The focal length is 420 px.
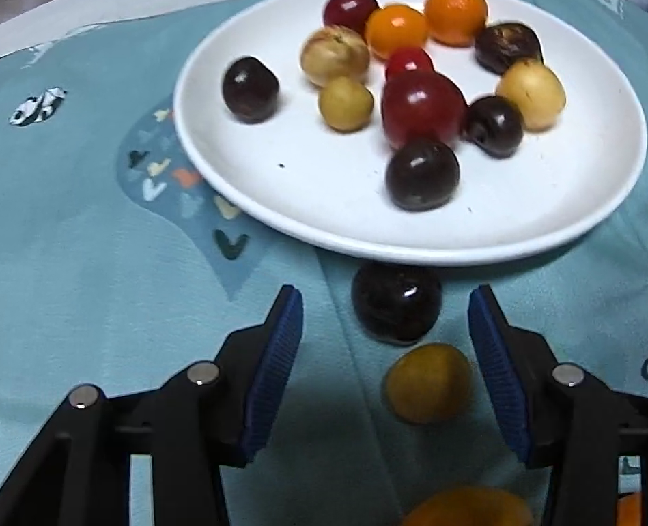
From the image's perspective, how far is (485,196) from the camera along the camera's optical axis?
0.581 ft

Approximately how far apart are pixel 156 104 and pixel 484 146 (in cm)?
19.8

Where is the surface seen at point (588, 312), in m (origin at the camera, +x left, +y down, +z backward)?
(-0.105, 0.025, -0.145)

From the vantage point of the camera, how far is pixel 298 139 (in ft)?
0.675

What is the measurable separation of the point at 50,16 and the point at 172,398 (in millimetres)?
523

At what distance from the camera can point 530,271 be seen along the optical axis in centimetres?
15.8

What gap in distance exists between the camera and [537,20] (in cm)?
23.0

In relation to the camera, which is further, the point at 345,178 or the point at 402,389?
the point at 345,178

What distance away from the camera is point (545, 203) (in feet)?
0.561

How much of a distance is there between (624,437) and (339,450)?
0.091 m

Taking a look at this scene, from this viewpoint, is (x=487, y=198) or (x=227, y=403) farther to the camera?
(x=487, y=198)

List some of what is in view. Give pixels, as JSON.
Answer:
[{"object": "white plate", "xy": [588, 190]}]

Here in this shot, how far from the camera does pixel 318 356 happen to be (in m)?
0.150

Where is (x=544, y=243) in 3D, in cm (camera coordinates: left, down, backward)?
(-7.4, -0.4, -12.8)

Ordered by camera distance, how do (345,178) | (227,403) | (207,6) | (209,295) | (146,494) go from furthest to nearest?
(207,6)
(345,178)
(209,295)
(146,494)
(227,403)

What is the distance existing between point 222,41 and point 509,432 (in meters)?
0.248

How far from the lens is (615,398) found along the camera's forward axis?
0.209ft

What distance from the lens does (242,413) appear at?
0.254 feet
